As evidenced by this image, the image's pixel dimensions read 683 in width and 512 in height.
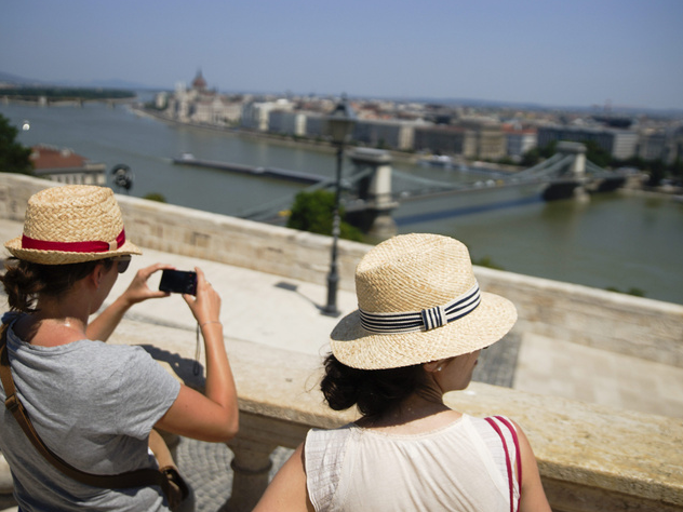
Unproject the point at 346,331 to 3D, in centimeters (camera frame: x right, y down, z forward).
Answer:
(1, 10, 85)

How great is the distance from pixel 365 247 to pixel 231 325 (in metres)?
1.48

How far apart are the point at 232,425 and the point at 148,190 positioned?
145ft

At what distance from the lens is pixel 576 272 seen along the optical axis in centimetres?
3052

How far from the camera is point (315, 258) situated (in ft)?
19.1

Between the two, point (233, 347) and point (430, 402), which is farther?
point (233, 347)

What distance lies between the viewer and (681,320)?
4.66 metres

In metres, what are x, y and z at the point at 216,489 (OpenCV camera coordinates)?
(-0.68, 1.28, 3.41)

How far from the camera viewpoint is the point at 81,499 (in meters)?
0.90

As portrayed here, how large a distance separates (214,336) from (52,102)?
1288 centimetres

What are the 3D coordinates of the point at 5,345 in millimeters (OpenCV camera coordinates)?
(-486, 129, 897)

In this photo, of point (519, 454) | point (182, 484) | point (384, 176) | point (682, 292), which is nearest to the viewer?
point (519, 454)

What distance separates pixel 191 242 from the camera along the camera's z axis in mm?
5937

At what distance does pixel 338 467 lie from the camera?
2.40ft

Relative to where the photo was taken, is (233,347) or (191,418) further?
(233,347)

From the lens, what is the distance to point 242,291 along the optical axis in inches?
216

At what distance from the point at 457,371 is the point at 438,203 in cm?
4855

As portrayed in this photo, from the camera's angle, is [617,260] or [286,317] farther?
[617,260]

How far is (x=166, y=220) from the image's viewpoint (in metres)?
5.87

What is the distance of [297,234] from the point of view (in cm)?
583

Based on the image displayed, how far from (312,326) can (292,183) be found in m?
47.1

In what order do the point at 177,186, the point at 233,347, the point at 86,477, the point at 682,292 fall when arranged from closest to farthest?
the point at 86,477 → the point at 233,347 → the point at 682,292 → the point at 177,186

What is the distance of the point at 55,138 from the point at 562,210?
3715cm
